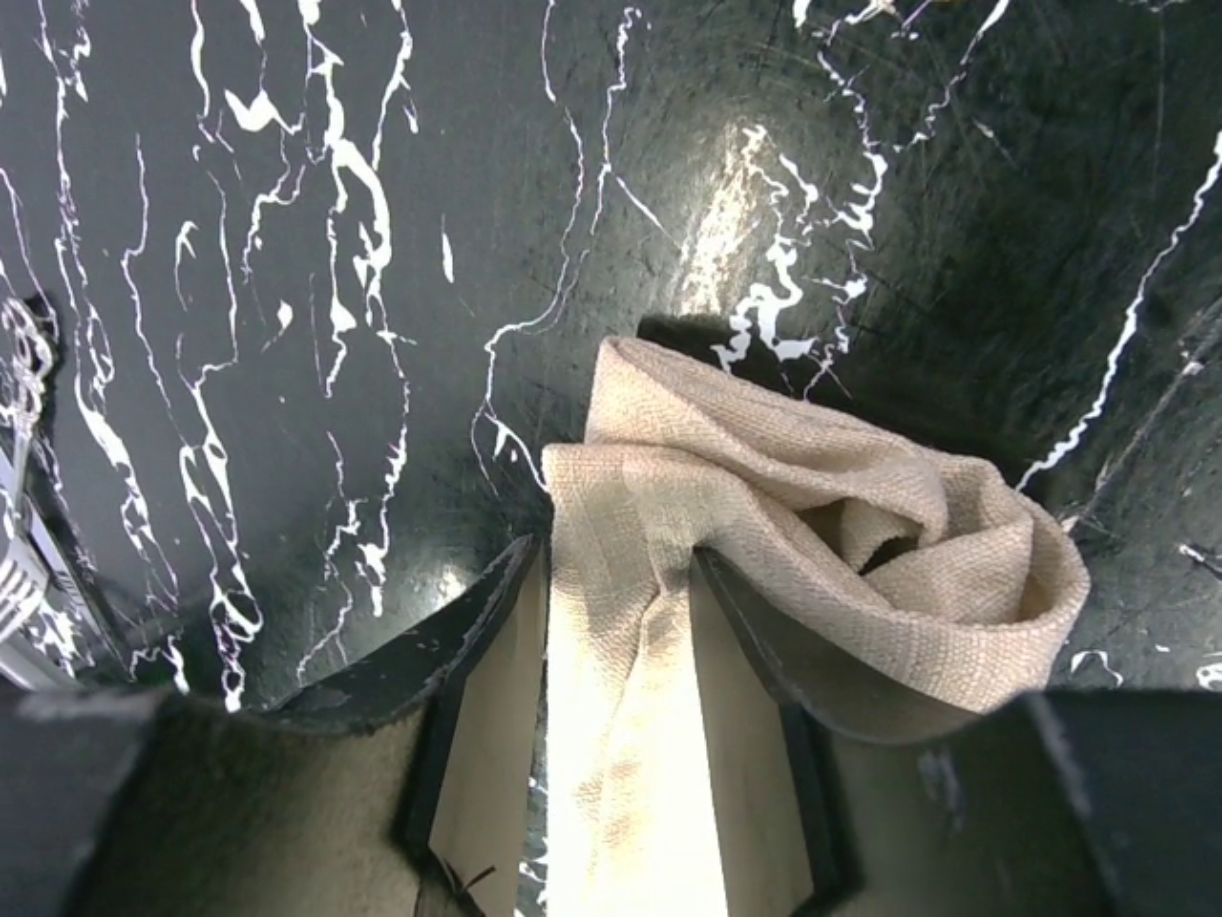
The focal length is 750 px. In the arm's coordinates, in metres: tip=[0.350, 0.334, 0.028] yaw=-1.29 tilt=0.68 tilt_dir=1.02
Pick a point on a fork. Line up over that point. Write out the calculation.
Fork: at (23, 572)
Where the gripper would land: (609, 563)
Error right in the picture ≈ -0.322 m
Error up in the picture ≈ -0.100 m
Picture right, in the arm's axes = (cos(yaw), sin(yaw)) = (cos(-1.29), sin(-1.29)) = (0.277, -0.961)
Picture up, in the arm's axes = (-sin(yaw), cos(yaw)) = (0.961, 0.277)
Move = error right * picture right + error up * picture up = -0.322 * (0.277, -0.961) + (-0.100) * (0.961, 0.277) = (-0.185, 0.282) m
Target = tip + move = (0.350, 0.334) + (-0.185, 0.282) = (0.165, 0.616) m
Distance to move = sqrt((-0.185)^2 + 0.282^2) = 0.337 m
Lined up before the move (within 0.02 m)? 0.337 >= 0.02, so no
